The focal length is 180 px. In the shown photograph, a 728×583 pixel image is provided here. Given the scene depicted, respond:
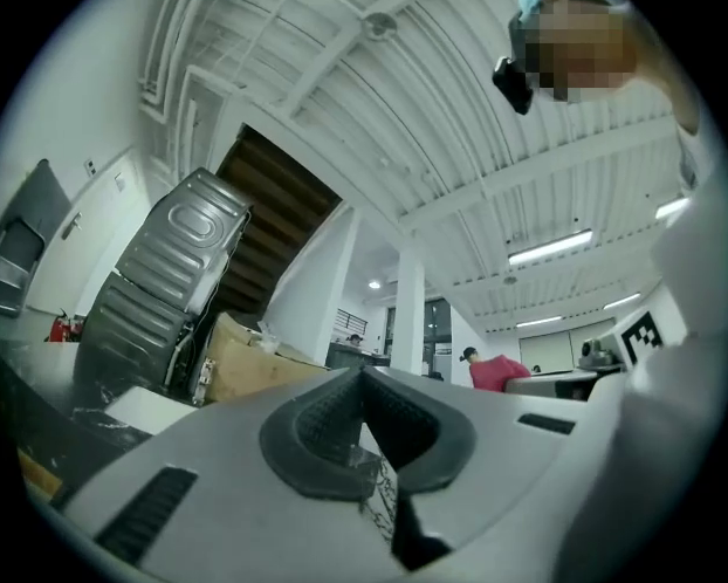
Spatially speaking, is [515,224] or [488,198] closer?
[488,198]

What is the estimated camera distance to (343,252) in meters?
1.513

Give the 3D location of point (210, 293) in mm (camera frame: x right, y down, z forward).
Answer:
(-979, 22, 908)

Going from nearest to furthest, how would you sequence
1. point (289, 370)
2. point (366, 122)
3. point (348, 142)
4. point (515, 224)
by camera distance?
1. point (289, 370)
2. point (366, 122)
3. point (348, 142)
4. point (515, 224)

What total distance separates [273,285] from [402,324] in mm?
1759

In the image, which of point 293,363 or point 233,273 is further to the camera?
point 233,273

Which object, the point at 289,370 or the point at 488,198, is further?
the point at 488,198

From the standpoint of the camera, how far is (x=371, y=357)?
1604mm

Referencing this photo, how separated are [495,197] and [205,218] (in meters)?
2.605

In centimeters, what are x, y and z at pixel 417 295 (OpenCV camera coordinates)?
(57.5, 4.6, 186.4)

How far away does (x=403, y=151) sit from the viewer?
1364mm

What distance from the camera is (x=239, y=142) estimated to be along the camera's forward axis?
1.115 m

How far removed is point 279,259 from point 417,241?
183.2 centimetres

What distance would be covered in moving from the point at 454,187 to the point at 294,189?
5.671 feet

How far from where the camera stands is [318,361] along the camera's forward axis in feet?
3.701

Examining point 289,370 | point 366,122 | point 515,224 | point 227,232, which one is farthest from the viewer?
point 515,224

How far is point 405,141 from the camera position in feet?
4.153

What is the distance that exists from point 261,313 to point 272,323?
0.563m

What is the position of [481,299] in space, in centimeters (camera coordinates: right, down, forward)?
(265.5, 19.4, 357.7)

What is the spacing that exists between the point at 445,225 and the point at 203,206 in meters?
2.461

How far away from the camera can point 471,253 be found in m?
2.463

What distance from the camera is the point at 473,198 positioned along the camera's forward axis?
56.95 inches

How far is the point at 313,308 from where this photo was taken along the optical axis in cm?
143.8
